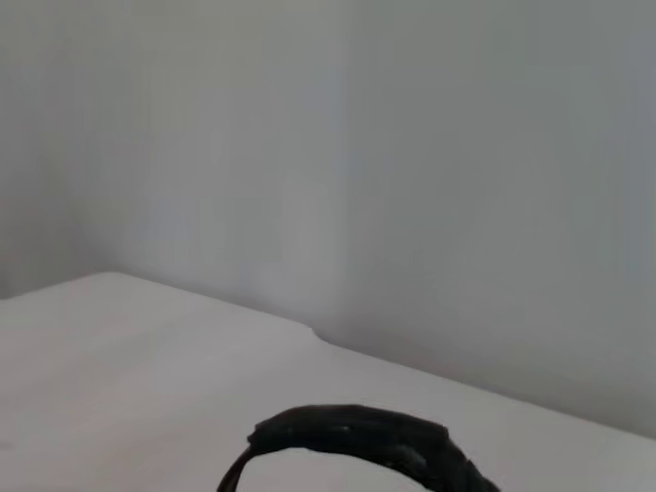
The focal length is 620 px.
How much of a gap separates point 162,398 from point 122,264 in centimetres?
44.2

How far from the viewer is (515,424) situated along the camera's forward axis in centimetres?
47.6

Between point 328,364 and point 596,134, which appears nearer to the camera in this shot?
point 596,134

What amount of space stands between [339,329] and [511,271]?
218 mm

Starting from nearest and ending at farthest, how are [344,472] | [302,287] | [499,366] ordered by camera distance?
[344,472], [499,366], [302,287]

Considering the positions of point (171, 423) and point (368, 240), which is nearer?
point (171, 423)

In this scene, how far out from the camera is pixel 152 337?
0.68 metres

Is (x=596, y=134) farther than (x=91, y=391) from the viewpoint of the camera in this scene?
No

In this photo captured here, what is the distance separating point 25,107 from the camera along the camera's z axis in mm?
992

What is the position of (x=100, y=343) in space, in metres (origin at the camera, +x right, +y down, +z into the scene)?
(-0.250, 0.103, 0.668)

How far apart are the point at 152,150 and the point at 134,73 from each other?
9.7cm

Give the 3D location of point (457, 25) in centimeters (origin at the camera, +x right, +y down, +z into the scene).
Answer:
(9.8, -17.8, 49.9)

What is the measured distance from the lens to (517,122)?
0.49 meters

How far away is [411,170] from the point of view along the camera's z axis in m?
0.56

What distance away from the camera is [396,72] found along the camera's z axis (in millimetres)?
546

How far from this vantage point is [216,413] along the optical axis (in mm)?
510

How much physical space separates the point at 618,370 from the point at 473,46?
27.8cm

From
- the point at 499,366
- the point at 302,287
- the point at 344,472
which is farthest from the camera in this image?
the point at 302,287

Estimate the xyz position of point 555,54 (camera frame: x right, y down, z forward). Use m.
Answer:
(0.160, -0.141, 0.457)

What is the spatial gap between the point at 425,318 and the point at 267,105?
27.7 cm

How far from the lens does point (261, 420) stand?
19.38 inches

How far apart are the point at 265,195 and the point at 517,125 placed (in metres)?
0.30

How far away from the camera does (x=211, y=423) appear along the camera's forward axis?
1.619 feet
